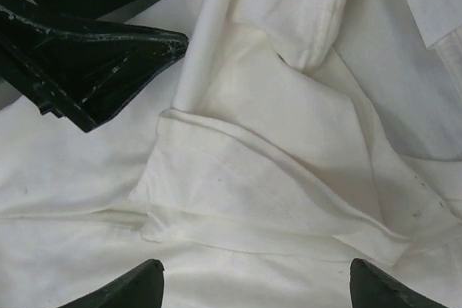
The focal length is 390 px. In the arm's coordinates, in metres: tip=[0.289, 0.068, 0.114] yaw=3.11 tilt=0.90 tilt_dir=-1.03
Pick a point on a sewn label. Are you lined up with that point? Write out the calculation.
Sewn label: pixel (443, 10)
Spot straight below the gripper: (331, 235)
Gap right in the picture ≈ 0.044 m
Gap up in the picture ≈ 0.110 m
Picture right, in the arm's axes = (cos(yaw), sin(yaw)) = (cos(3.11), sin(3.11)) = (-1.000, 0.032)
Picture up, in the arm's axes = (-sin(yaw), cos(yaw)) = (-0.032, -1.000)
Move = gap right × picture right + gap up × picture up = 0.044 × (-1.000, 0.032) + 0.110 × (-0.032, -1.000) = (-0.048, -0.109) m
Goal = tip + move = (0.289, 0.068) + (-0.048, -0.109) = (0.241, -0.041) m
Distance to move = √((-0.048)² + (-0.109)²) = 0.119 m
Lined up (within 0.02 m)? 0.119 ≥ 0.02, so no
